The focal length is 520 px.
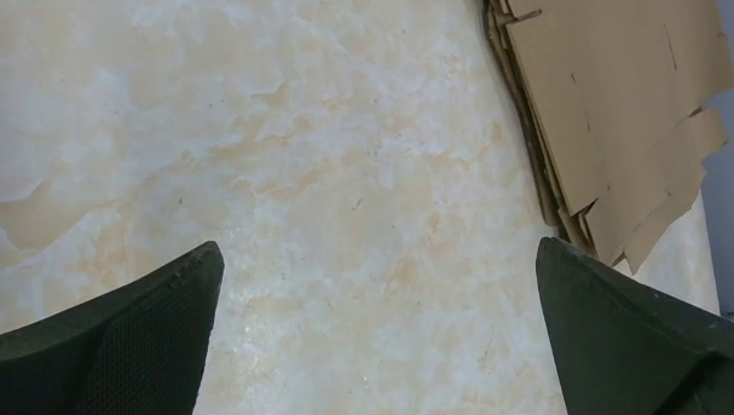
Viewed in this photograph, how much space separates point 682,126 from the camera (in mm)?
635

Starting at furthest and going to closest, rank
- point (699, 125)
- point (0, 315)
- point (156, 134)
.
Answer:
1. point (699, 125)
2. point (156, 134)
3. point (0, 315)

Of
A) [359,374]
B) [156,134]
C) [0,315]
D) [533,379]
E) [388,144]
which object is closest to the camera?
[0,315]

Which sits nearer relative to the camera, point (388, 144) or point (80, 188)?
point (80, 188)

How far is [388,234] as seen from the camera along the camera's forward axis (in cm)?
37.9

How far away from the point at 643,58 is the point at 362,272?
17.89 inches

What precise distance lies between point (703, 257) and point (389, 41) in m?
0.57

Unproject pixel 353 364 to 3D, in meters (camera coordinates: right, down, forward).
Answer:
(-0.009, 0.104, 0.353)

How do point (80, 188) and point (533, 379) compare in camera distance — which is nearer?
point (80, 188)

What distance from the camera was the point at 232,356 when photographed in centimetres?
30.5

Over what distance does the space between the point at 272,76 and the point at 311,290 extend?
139mm

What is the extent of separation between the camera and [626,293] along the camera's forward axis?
0.10 meters

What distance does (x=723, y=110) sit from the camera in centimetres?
71.9

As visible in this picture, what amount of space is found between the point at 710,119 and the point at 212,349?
0.70 meters

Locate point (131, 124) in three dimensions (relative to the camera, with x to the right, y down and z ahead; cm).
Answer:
(-12.6, -4.5, 28.0)

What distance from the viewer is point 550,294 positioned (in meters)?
0.14

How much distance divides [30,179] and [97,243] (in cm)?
4.3

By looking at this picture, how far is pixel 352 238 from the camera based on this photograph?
36.0 centimetres

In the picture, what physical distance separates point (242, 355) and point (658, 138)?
20.65 inches

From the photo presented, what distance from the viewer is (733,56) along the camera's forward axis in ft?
2.30

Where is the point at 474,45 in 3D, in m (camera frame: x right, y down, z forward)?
(0.095, -0.143, 0.452)

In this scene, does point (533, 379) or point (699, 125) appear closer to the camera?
point (533, 379)

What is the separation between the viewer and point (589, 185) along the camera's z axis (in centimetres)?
47.7
